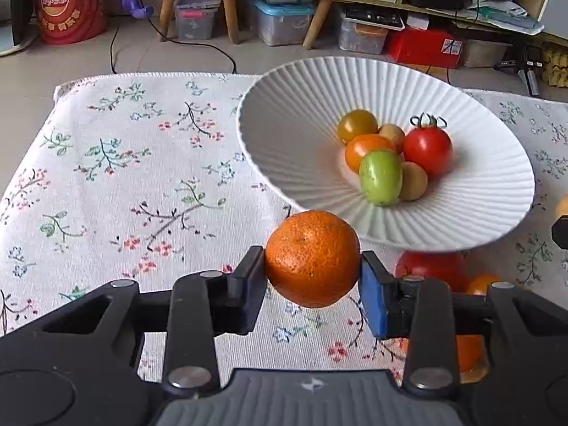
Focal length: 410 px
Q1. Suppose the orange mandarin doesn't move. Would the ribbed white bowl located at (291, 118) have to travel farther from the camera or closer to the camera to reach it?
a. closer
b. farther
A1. a. closer

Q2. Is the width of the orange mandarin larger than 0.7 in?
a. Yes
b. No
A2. a. Yes

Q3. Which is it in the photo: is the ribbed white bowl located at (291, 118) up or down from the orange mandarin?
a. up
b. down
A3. a. up

